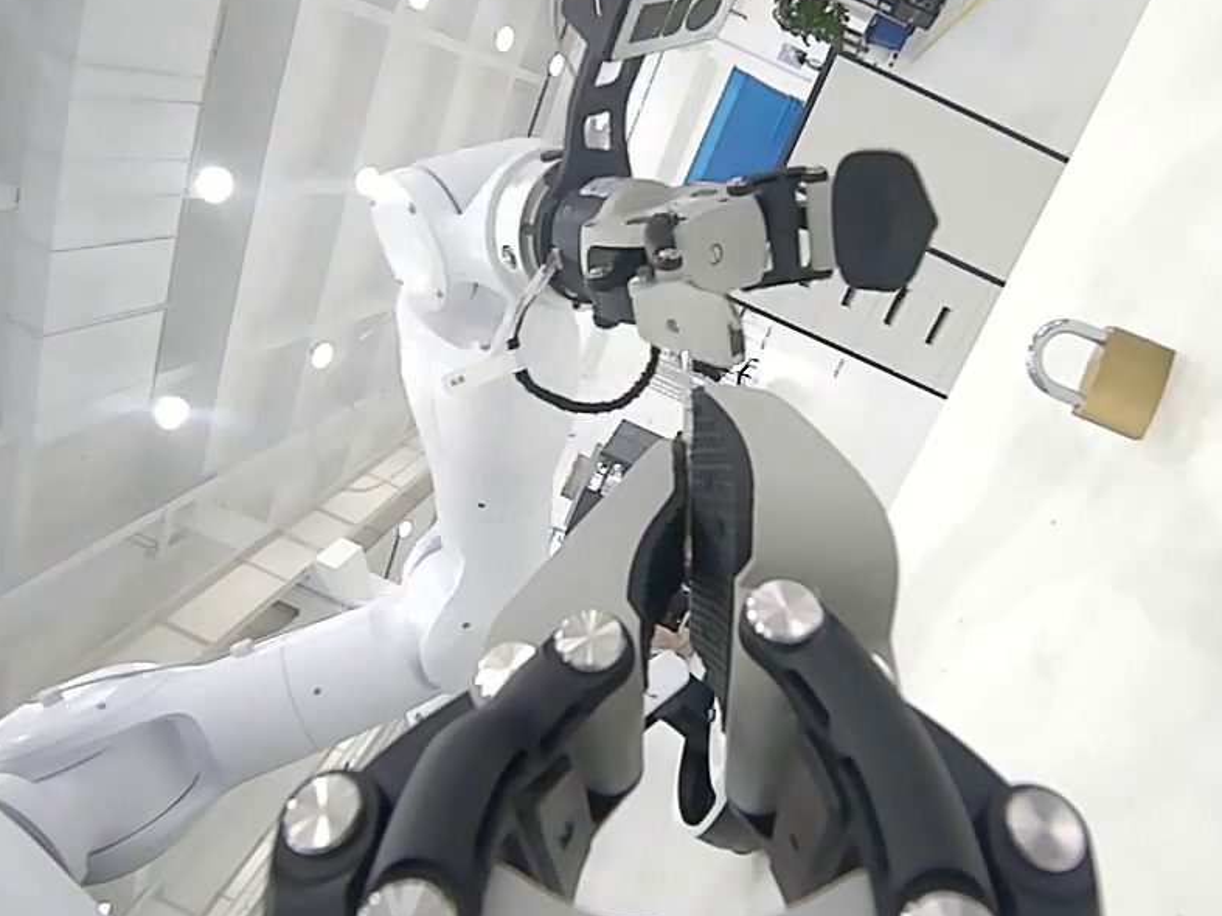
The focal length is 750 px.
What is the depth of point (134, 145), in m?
3.19
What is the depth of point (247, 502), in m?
4.90
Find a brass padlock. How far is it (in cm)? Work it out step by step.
Location: (1126, 373)
Endpoints: (1078, 416), (1112, 328)
Span in pixels = sqrt((1112 - 1078)^2 + (416 - 328)^2) = 94 px
Real span: about 4.3 cm
Distance from the camera = focal length * real span / span in pixels = 750 * 4.3 / 94 = 34.3 cm
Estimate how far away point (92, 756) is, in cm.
46.9
